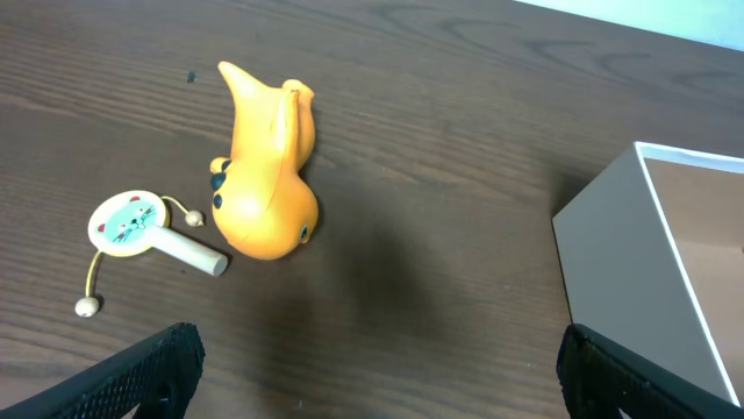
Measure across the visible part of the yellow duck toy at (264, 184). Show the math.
Real span ≈ 12.5 cm
Endpoints: (260, 81), (267, 258)
Apparent span = √((267 - 260)² + (258 - 81)²) = 177 px
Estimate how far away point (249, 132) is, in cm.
25.4
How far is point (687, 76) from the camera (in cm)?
47.7
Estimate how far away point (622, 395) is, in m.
0.07
